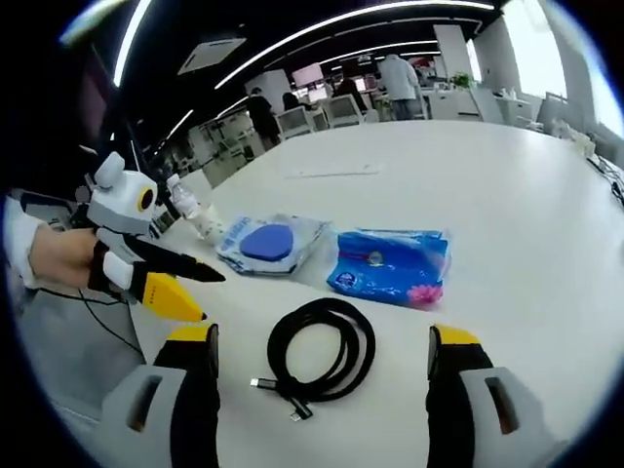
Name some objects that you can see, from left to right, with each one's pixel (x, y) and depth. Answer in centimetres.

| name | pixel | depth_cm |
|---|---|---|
| clear plastic bottle | [207, 221] | 37.5 |
| blue oval pad | [270, 243] | 32.6 |
| white office chair | [294, 122] | 258.4 |
| white blue plastic package | [306, 231] | 32.0 |
| white office chair | [321, 123] | 319.9 |
| black coiled cable | [330, 311] | 20.6 |
| white office chair | [343, 110] | 218.6 |
| white office chair | [371, 116] | 234.8 |
| blue wipes package | [407, 268] | 21.1 |
| white office chair | [424, 114] | 214.8 |
| white office chair | [444, 105] | 192.6 |

